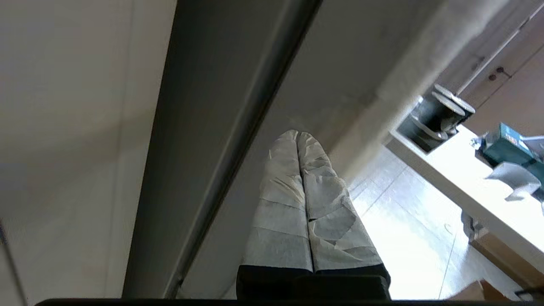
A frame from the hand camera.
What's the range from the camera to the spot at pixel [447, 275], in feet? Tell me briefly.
The spot at pixel [447, 275] sits about 5.8ft away.
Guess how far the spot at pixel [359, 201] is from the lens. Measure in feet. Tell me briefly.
The depth is 6.9ft.
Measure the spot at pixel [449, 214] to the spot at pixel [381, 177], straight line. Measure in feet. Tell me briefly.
Best guess: 2.1ft.
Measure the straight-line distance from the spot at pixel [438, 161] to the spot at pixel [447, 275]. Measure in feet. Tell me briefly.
My estimate is 5.1ft.
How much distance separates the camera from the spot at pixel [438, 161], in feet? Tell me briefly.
Estimated at 2.1ft.
